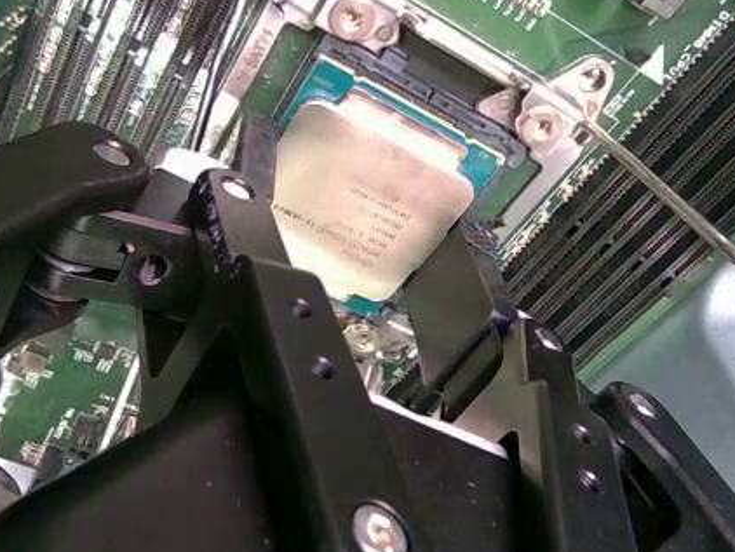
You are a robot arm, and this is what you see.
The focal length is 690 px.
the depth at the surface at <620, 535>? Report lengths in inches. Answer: Approximately 3.3in.
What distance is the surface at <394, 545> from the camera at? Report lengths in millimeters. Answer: 63mm or so.
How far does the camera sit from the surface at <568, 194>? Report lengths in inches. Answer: 6.4in.
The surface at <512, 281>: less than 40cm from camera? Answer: Yes
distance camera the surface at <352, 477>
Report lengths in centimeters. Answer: Close to 6.7cm.
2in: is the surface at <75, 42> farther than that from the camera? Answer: Yes
